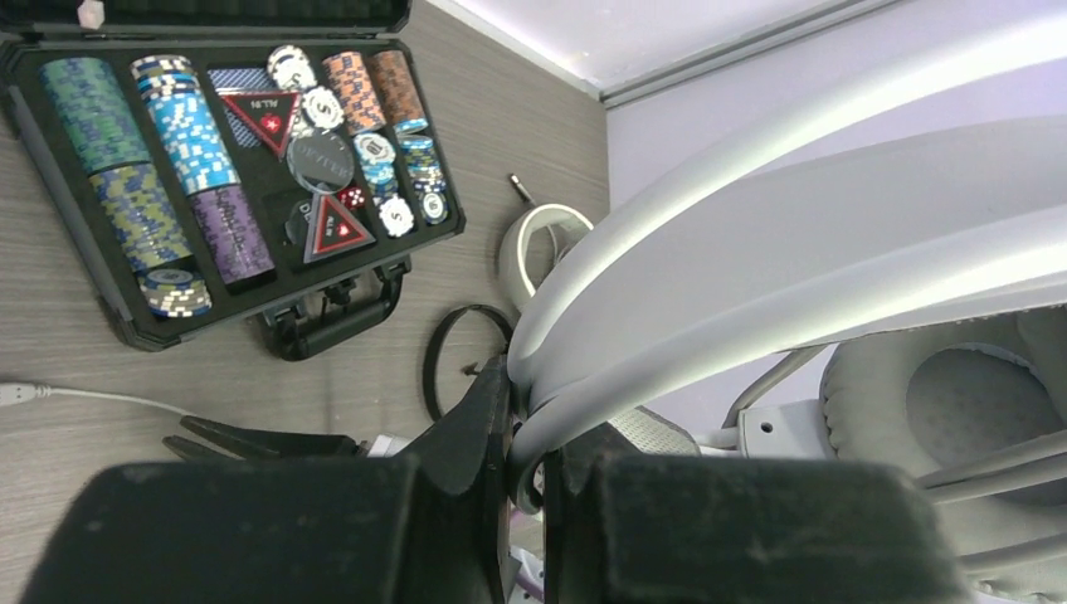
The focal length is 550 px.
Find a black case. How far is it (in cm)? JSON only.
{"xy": [224, 32], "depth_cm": 42.2}
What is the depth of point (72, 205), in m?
0.350
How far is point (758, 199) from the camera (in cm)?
9.5
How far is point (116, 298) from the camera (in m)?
0.360
